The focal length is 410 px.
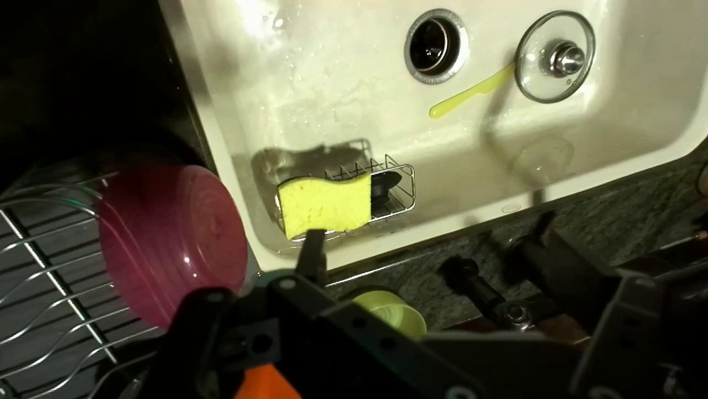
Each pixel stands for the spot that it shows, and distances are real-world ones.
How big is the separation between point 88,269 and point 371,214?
1.088ft

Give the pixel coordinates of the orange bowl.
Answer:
(267, 383)

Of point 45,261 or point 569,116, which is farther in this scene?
point 569,116

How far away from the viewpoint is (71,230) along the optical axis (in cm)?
33.9

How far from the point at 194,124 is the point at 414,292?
0.343m

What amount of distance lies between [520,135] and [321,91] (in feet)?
1.222

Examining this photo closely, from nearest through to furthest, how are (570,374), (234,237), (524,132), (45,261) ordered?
(570,374)
(234,237)
(45,261)
(524,132)

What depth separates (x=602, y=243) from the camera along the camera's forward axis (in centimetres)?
62.4

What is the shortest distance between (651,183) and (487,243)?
0.281 m

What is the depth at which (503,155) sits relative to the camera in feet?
2.273

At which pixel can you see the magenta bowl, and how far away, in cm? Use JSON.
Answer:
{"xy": [171, 238], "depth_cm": 24.6}

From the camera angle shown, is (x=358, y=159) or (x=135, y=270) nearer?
(x=135, y=270)

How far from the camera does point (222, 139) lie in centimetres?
41.9

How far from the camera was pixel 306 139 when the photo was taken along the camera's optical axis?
24.98 inches

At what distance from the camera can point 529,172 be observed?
2.106ft

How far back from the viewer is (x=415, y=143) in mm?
698

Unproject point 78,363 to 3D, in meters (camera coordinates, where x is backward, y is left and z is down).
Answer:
(-0.394, 0.271, 0.157)

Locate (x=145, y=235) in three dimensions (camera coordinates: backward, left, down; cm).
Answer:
(-24.3, 12.7, 2.1)

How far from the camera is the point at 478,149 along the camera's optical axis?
71.0cm
